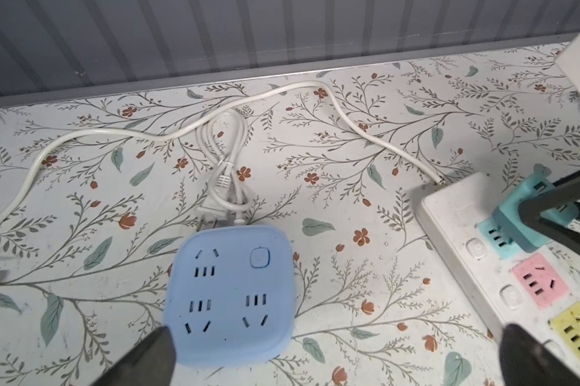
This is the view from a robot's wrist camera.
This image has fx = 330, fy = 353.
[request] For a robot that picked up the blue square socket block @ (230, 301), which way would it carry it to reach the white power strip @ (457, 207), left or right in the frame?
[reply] Right
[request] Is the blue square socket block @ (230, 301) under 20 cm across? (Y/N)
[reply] Y
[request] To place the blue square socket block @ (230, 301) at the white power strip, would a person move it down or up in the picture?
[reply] Up
